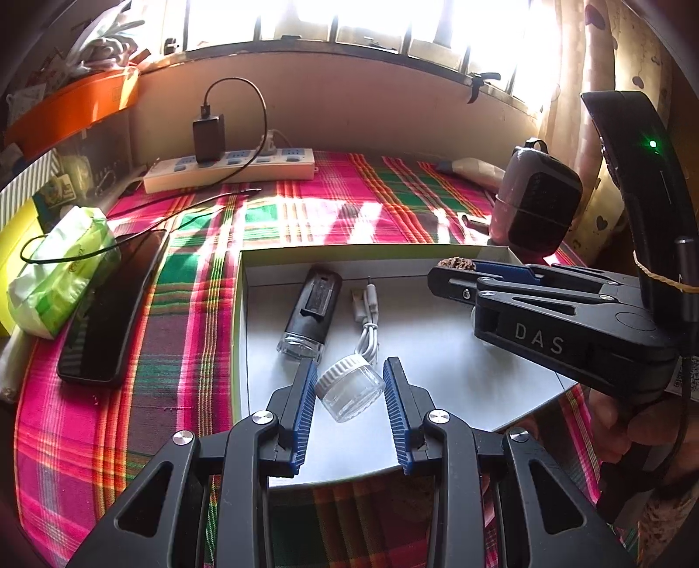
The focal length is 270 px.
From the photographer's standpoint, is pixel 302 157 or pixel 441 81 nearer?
pixel 302 157

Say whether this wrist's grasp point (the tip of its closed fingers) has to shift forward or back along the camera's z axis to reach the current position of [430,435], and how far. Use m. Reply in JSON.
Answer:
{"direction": "back", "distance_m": 0.058}

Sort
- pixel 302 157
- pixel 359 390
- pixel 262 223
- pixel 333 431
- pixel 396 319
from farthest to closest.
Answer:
pixel 302 157
pixel 262 223
pixel 396 319
pixel 333 431
pixel 359 390

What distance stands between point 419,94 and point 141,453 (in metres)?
0.63

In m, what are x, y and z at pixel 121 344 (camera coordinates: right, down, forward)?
(-0.156, 0.032, 0.133)

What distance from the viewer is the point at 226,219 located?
253 millimetres

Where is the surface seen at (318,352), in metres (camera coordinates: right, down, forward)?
(-0.017, 0.031, 0.149)

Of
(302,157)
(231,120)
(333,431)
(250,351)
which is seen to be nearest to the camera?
(333,431)

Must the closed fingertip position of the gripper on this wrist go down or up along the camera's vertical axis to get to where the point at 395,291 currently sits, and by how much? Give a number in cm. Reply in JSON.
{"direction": "up", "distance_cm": 3.9}

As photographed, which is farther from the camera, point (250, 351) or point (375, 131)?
point (375, 131)

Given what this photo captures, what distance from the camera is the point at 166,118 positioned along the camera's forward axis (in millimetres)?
330

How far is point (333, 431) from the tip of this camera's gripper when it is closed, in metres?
0.04

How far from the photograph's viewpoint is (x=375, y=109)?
42.0 cm

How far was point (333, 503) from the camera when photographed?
0.11m

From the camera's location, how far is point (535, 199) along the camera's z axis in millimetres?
232

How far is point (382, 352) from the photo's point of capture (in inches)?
6.78

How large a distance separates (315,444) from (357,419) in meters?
0.03

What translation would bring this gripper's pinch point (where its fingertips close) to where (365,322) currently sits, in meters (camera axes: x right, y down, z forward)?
(0.011, -0.018, 0.048)

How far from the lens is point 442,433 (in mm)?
70

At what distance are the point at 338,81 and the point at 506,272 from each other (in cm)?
44.9

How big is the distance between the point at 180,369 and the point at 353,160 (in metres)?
0.41

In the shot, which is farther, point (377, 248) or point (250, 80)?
point (250, 80)

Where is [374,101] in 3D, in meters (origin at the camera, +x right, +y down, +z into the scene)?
(0.047, -0.367, 0.408)

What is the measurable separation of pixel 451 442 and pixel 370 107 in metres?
0.53

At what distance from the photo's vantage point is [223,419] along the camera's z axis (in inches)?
5.03

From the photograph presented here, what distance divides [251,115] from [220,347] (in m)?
0.43

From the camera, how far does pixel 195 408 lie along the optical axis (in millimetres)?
127
